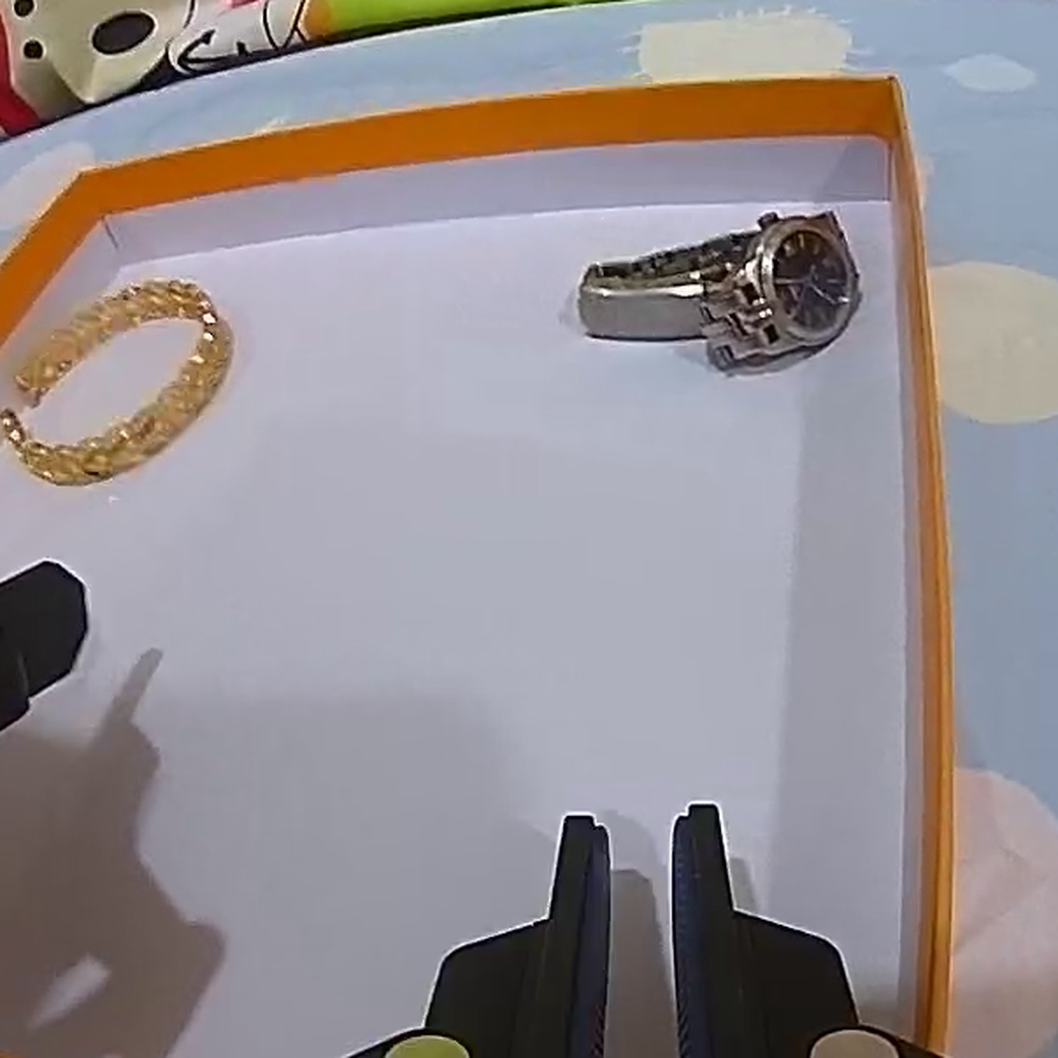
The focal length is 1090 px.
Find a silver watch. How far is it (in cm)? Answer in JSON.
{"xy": [732, 292], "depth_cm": 19.1}
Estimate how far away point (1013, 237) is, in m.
0.216
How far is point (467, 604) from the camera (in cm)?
17.4
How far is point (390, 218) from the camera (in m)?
0.246
